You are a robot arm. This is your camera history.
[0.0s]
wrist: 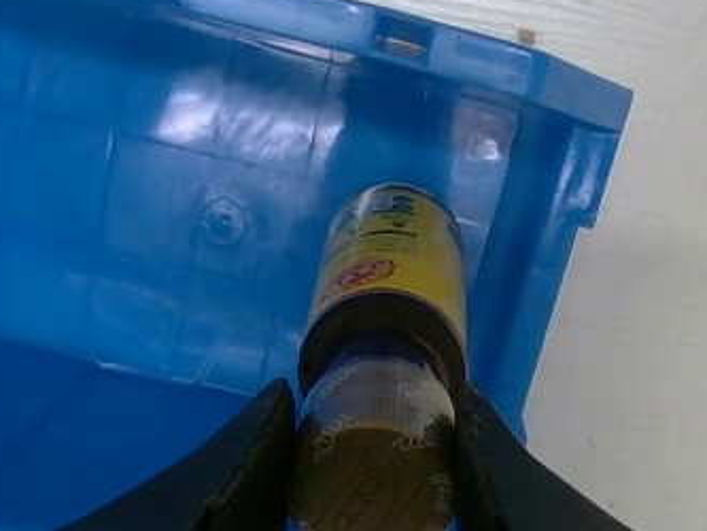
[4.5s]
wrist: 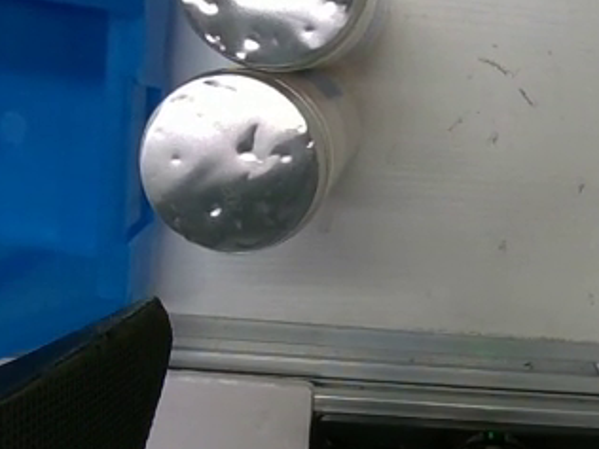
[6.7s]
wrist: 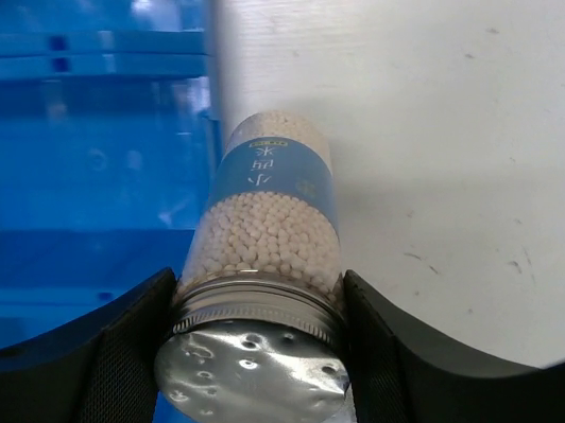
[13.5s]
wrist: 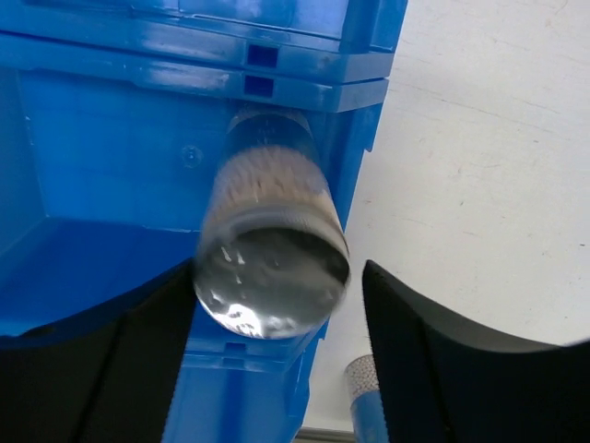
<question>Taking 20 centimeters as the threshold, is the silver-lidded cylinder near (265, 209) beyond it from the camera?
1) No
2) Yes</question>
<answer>1</answer>
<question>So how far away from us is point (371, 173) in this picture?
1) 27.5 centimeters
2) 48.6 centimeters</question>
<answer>1</answer>
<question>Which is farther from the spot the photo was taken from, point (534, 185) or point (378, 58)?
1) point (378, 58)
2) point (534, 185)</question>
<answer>2</answer>
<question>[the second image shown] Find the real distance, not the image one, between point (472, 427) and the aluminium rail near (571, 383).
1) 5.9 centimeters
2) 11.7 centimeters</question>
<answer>1</answer>
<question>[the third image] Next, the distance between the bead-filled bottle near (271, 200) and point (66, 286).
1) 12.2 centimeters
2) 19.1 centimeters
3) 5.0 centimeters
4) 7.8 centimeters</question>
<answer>2</answer>
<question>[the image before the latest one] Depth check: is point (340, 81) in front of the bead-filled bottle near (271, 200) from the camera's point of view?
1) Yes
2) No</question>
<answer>2</answer>
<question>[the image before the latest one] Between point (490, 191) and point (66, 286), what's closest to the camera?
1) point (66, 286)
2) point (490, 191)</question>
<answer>1</answer>
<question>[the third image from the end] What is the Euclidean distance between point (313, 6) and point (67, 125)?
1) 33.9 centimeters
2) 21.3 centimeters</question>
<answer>2</answer>
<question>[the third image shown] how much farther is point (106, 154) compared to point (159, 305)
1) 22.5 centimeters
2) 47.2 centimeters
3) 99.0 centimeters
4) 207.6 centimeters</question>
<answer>1</answer>
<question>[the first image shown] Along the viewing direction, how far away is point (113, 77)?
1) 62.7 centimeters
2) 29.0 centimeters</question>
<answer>2</answer>
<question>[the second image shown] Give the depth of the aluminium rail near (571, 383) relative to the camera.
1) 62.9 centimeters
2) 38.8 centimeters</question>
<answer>2</answer>
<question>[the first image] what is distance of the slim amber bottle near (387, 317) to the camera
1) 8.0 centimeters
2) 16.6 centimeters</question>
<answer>2</answer>
